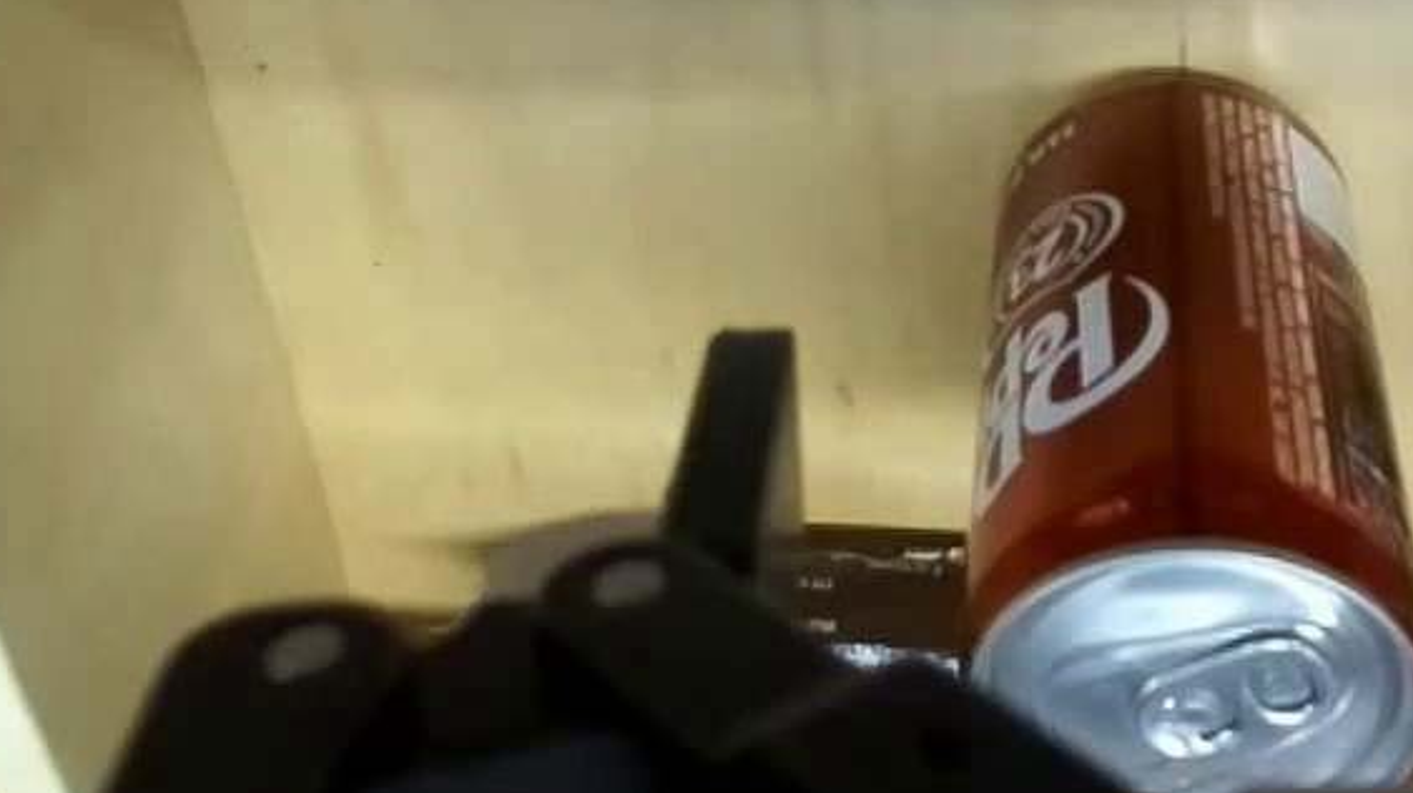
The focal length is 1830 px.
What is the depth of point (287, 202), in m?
0.315
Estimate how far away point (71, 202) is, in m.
0.264
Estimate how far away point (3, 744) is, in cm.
25.9
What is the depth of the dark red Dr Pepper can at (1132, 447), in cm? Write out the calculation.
Physical size ≈ 5.3 cm
Endpoints: (974, 471), (1386, 410)
Size in the image = √((1386 - 974)² + (471 - 410)²) = 416 px
Depth = focal length × physical size / size in the image = 1830 × 5.3 / 416 = 23.3 cm
